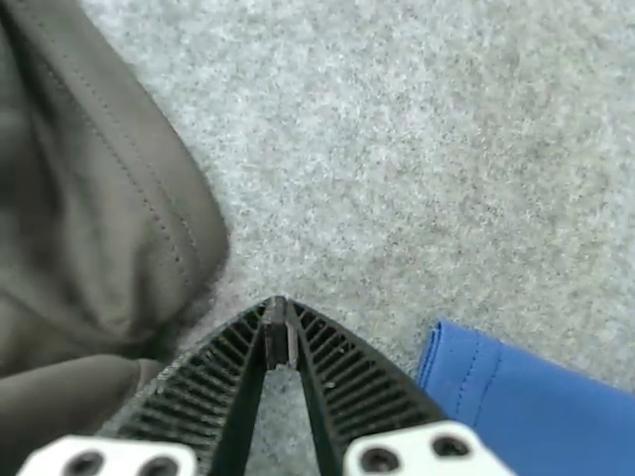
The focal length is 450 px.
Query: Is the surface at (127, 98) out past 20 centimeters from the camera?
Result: no
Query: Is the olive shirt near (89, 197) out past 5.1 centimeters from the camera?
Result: yes
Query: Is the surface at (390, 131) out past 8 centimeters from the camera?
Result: yes
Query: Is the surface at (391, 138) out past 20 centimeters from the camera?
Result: no
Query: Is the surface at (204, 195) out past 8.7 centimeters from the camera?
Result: yes
